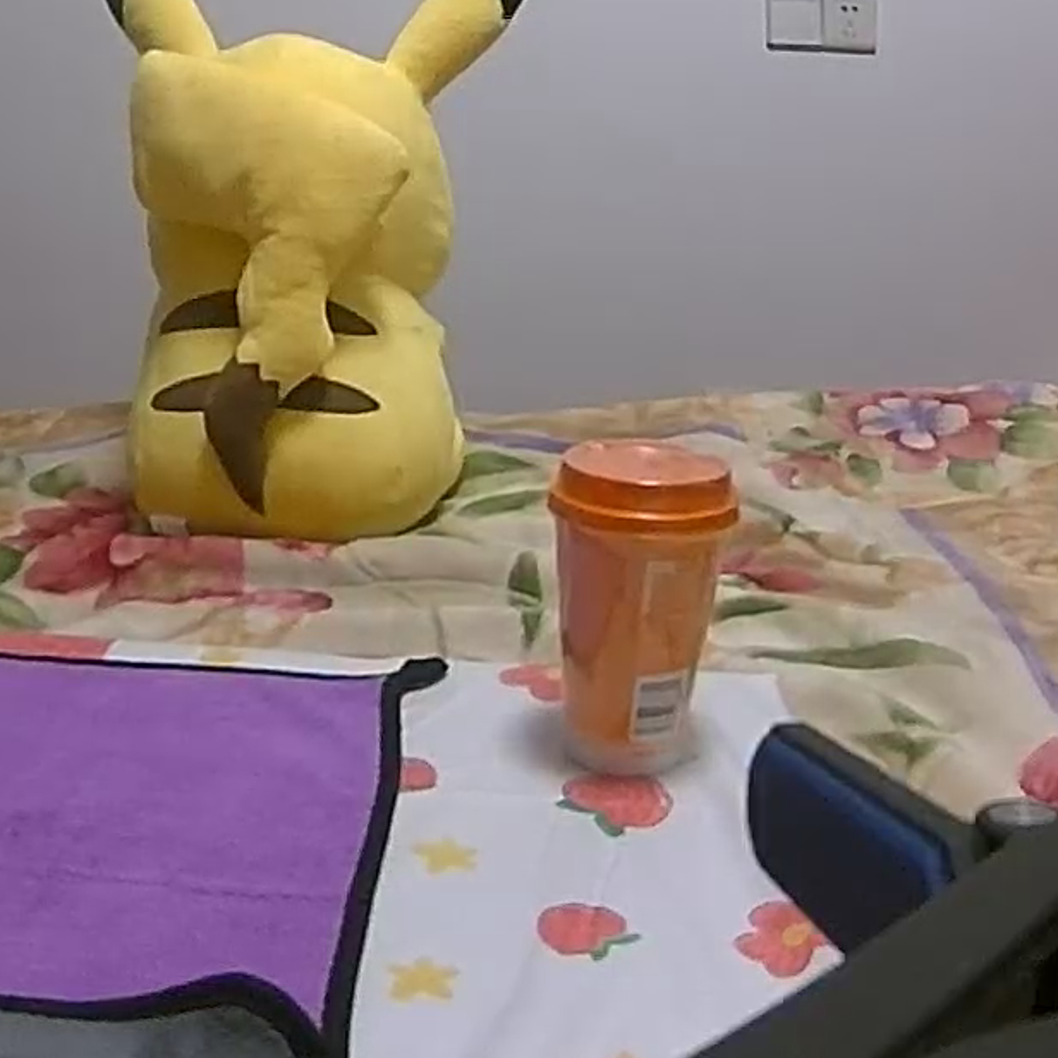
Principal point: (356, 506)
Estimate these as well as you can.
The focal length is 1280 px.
[request] Measured from the camera, what are the coordinates of the orange cup along x right, y down, z forward? Please use cm.
[reply] [12.1, 2.8, 50.6]
